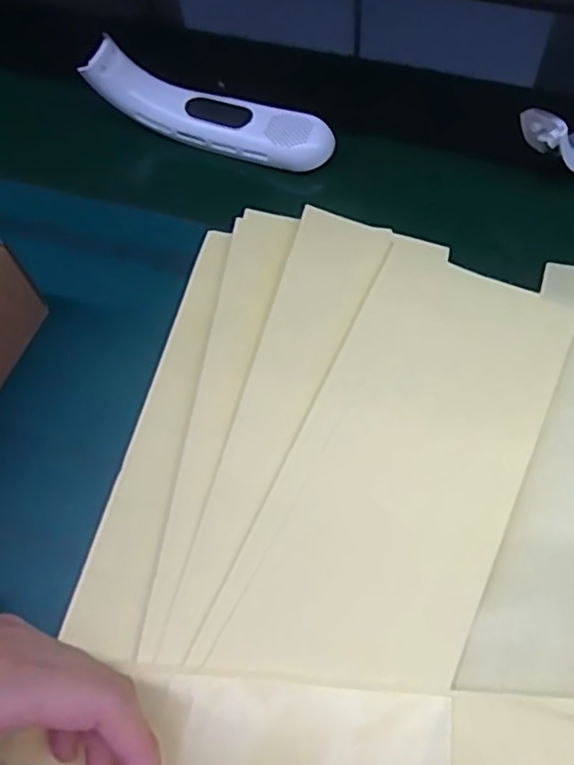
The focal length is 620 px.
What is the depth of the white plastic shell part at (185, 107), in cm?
50.5
